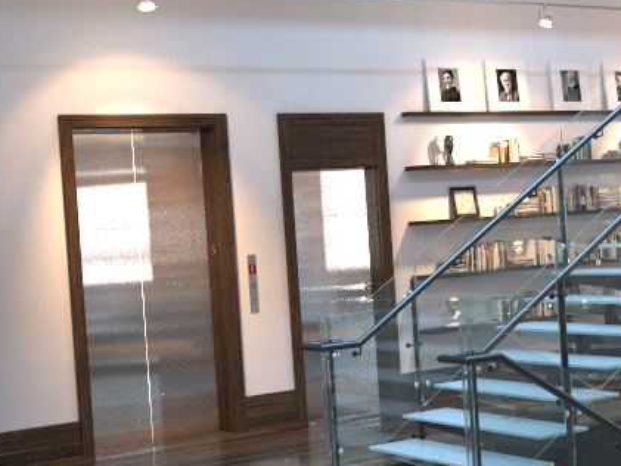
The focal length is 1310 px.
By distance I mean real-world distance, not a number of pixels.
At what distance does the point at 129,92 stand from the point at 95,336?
200cm

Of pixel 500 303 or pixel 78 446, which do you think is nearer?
pixel 500 303

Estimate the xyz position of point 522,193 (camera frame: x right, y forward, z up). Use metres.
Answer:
(1.57, 9.62, 0.29)

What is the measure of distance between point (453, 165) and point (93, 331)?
3651mm

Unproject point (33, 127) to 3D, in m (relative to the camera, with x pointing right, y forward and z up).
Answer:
(-2.13, 10.27, 0.81)

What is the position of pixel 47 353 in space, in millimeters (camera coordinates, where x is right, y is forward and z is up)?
(-2024, 10277, -933)

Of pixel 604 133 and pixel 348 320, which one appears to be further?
pixel 604 133

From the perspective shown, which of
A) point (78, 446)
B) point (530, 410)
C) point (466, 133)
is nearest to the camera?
point (530, 410)

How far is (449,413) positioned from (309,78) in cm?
378

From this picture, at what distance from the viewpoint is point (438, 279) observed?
30.5 feet

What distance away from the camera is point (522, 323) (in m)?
7.78

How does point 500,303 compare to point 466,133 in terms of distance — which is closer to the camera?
point 500,303

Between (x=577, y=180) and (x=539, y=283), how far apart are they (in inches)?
93.7

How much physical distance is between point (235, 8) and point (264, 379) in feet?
10.4

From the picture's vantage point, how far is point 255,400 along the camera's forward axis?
11.2 metres

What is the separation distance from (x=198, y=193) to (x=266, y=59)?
129cm

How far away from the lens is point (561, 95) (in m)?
13.0

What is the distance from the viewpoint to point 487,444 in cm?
752

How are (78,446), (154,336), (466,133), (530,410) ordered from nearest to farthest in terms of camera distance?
(530,410) < (78,446) < (154,336) < (466,133)

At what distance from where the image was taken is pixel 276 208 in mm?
11353

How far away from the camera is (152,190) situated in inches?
436

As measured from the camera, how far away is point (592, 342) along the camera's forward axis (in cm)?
806

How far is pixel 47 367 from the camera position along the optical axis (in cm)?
1027
